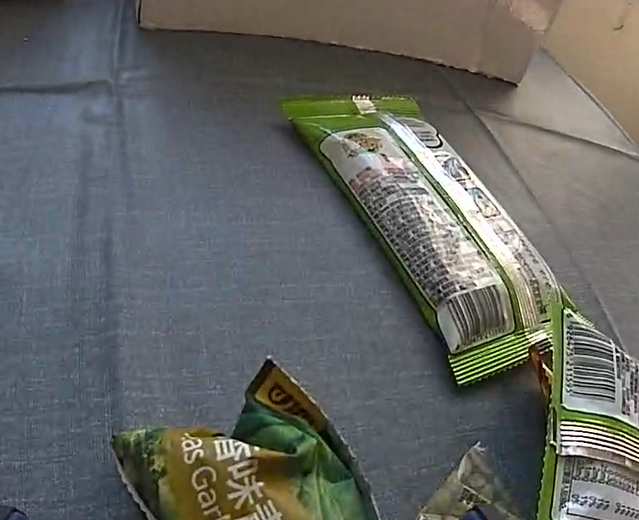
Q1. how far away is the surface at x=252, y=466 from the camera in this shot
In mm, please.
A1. 97 mm

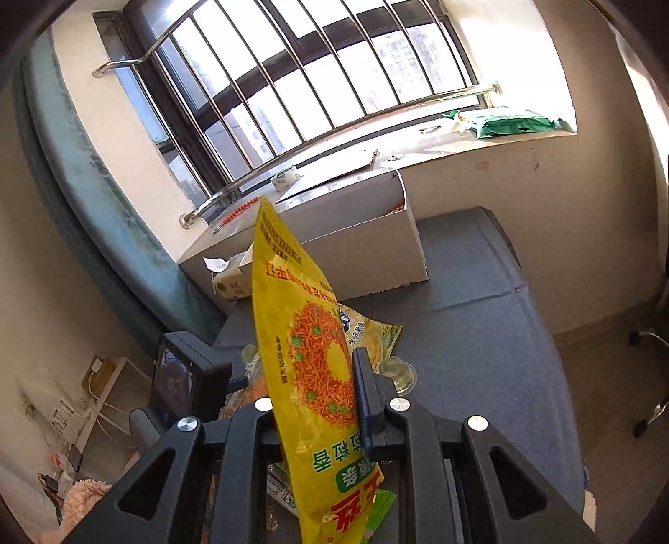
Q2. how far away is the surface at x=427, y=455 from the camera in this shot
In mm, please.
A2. 53 mm

